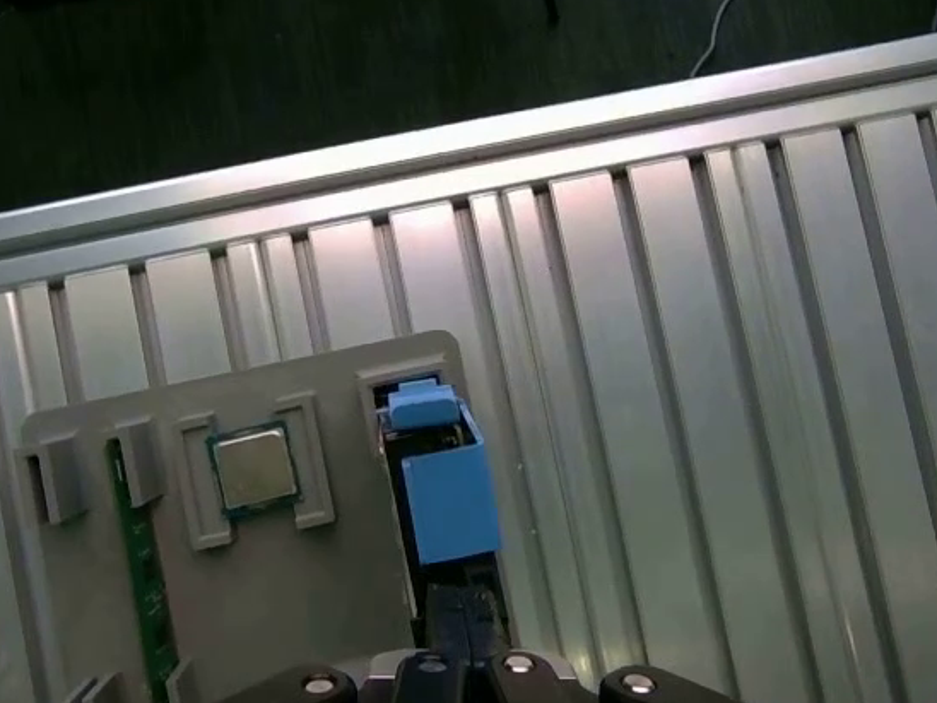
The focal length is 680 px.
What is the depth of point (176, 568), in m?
0.308
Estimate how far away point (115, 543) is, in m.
0.307
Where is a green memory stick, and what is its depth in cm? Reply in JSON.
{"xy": [139, 563], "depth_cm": 28.9}
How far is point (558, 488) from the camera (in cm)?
32.1
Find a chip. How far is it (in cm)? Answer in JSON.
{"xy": [253, 472], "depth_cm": 29.8}
